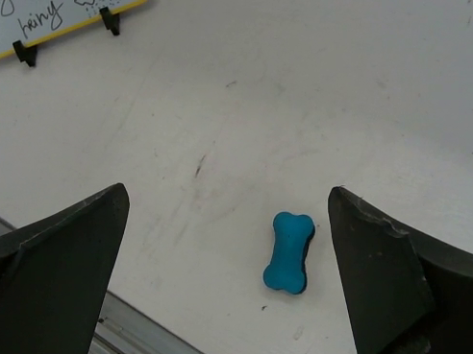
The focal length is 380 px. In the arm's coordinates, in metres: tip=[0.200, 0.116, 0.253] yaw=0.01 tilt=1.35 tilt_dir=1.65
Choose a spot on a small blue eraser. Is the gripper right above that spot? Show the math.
Small blue eraser: pixel (285, 272)
Going straight down, the gripper lands at: (301, 272)
Offset right in the image: about -0.014 m
Offset up in the image: about 0.000 m
Image right, in the arm's axes = (cos(yaw), sin(yaw)) = (cos(0.01), sin(0.01)) = (1.000, 0.010)
Image up, in the arm's axes = (-sin(yaw), cos(yaw)) = (-0.010, 1.000)
Move = offset right * image right + offset up * image up = -0.014 * (1.000, 0.010) + 0.000 * (-0.010, 1.000) = (-0.014, 0.000) m
Goal = tip + move = (0.200, 0.116) + (-0.014, 0.000) = (0.186, 0.116) m
Length of the move = sqrt((-0.014)^2 + 0.000^2) = 0.014 m
Lined up (within 0.02 m)? 0.014 < 0.02, so yes
